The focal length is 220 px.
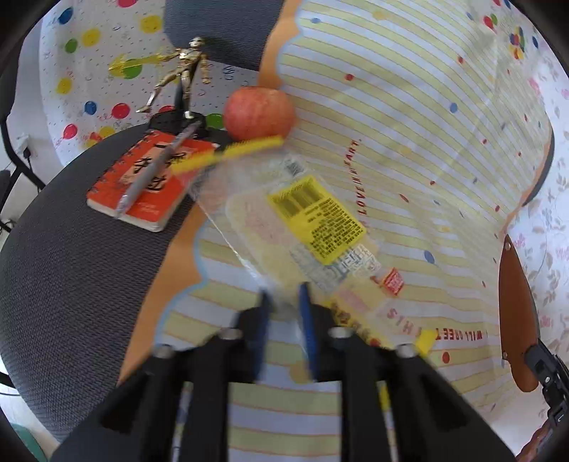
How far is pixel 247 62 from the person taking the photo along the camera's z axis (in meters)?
0.19

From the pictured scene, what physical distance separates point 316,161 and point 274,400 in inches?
8.95

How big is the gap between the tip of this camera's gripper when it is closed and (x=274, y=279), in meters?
0.01

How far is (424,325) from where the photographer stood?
13.0cm

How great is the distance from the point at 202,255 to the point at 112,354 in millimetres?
86

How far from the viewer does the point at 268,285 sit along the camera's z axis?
0.421 feet

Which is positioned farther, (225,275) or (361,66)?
(361,66)

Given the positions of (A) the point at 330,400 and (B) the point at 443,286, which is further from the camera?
(B) the point at 443,286

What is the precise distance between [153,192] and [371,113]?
247 millimetres

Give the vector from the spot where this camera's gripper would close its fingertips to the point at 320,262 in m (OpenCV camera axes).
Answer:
(0.024, -0.020, 0.011)

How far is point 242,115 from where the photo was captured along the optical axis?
0.18 m

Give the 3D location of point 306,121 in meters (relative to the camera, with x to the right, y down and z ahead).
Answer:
(0.027, -0.146, 0.242)

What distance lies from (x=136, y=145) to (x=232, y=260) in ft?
0.49

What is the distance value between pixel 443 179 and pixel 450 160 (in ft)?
0.13

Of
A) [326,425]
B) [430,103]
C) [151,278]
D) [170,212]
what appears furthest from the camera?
[430,103]

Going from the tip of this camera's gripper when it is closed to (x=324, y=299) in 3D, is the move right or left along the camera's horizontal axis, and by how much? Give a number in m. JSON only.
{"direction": "right", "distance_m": 0.025}

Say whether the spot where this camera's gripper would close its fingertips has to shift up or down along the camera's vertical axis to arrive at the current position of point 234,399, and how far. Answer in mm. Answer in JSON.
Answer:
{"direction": "down", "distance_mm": 47}

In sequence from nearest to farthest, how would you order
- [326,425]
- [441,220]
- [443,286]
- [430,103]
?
[326,425], [443,286], [430,103], [441,220]

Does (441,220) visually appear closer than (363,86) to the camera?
No

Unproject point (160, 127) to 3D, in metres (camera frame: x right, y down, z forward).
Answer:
(-0.131, -0.120, 0.185)

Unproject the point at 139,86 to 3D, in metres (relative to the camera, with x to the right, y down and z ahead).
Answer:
(-0.282, -0.300, 0.277)

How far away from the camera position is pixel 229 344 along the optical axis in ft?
0.24

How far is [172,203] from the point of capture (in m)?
0.14

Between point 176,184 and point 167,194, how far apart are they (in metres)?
0.01

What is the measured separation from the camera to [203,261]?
13.1cm

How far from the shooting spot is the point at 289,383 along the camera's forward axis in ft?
0.33

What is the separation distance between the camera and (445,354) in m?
0.12
